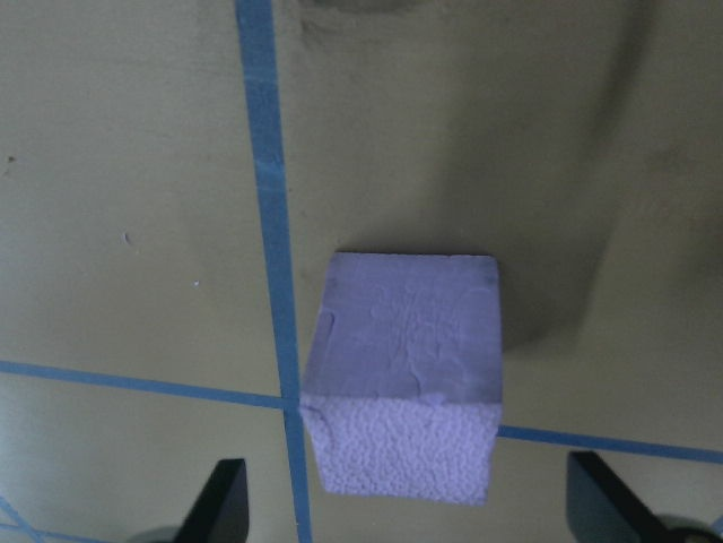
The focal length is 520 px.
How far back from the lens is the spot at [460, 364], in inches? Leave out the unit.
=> 6
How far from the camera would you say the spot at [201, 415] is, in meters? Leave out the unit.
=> 0.28
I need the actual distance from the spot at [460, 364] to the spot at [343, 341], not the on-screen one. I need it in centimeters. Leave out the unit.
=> 4
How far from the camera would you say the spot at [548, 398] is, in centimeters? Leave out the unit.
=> 23
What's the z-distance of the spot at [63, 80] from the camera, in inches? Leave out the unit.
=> 6
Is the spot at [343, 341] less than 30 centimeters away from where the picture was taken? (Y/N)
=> Y
